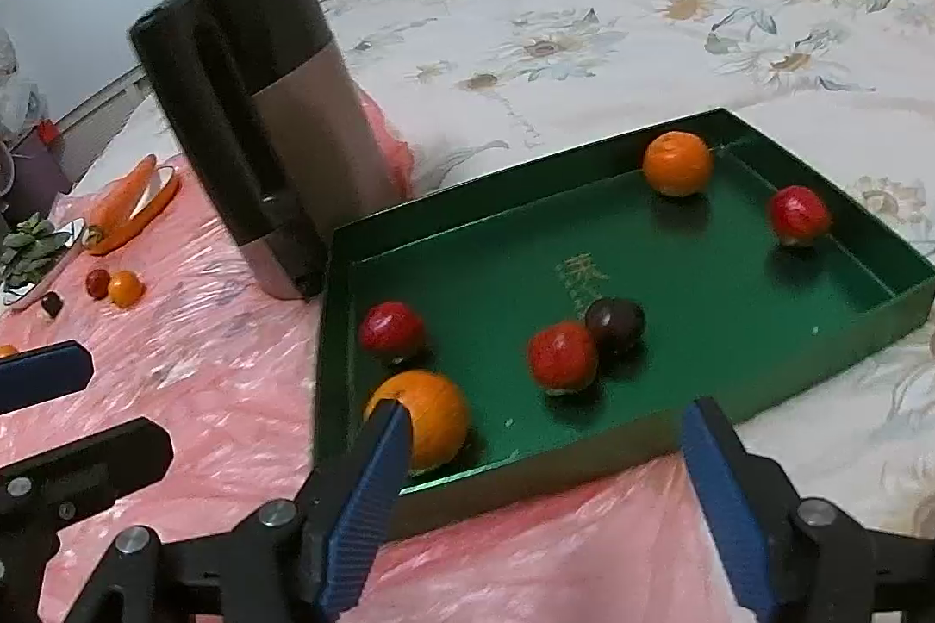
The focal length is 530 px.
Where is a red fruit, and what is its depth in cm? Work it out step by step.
Location: (564, 358)
Edges: (530, 369), (595, 347)
Size in pixels = sqrt((595 - 530)^2 + (369 - 347)^2) = 69 px
True size: about 3.0 cm
Depth = focal length * true size / size in pixels = 530 * 3.0 / 69 = 23.0 cm
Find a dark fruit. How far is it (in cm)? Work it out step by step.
Location: (616, 322)
Edges: (585, 327), (645, 327)
Size in pixels = 645 - 585 = 60 px
True size: about 2.8 cm
Depth = focal length * true size / size in pixels = 530 * 2.8 / 60 = 24.7 cm
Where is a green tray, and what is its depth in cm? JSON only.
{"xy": [501, 256], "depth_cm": 33.4}
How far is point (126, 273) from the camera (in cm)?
39.4
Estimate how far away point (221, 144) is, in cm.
23.2
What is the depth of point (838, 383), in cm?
21.3
